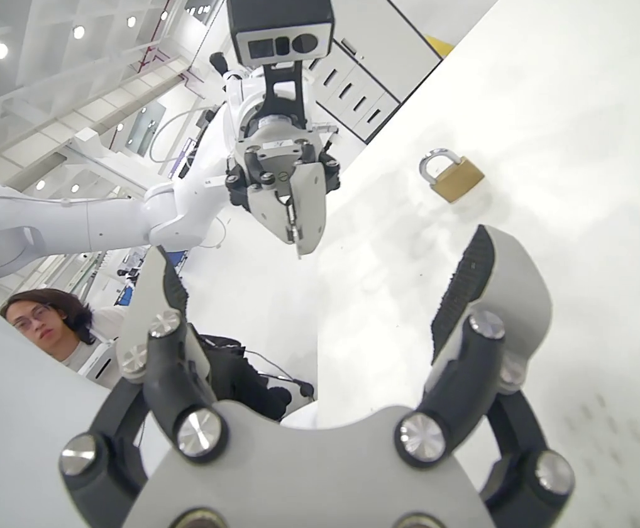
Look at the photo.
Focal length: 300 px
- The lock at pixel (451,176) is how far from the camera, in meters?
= 0.305
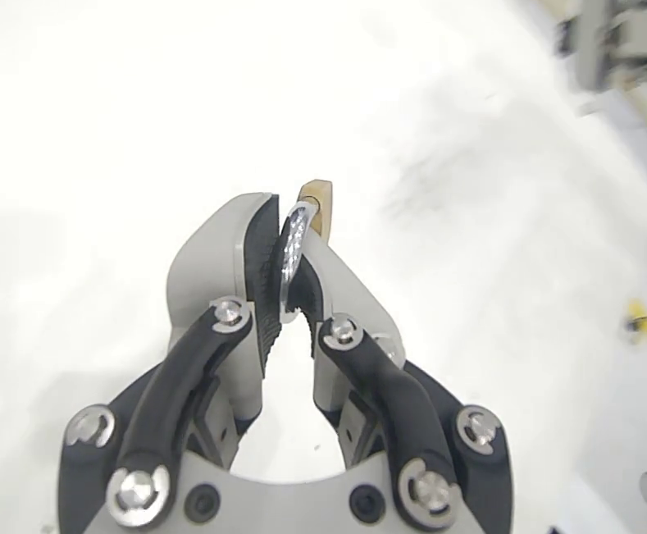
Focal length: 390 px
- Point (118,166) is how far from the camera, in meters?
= 0.232
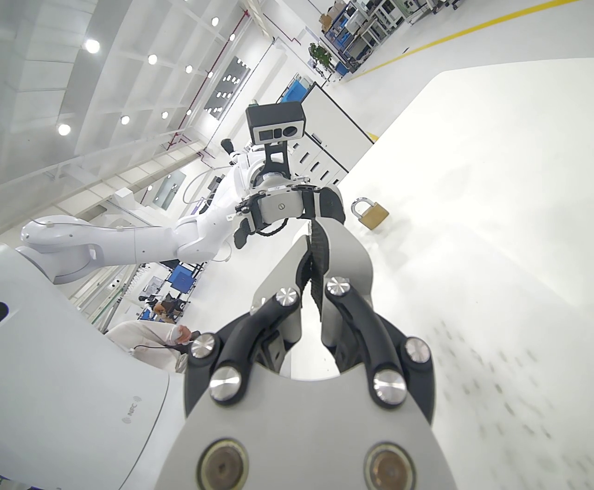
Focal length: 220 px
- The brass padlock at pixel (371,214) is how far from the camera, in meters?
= 0.384
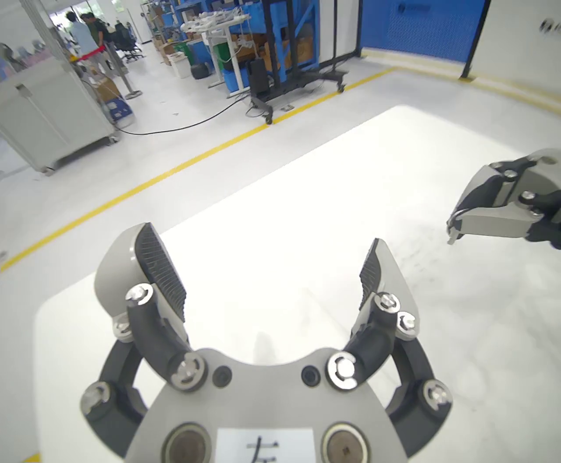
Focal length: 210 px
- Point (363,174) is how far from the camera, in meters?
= 0.436
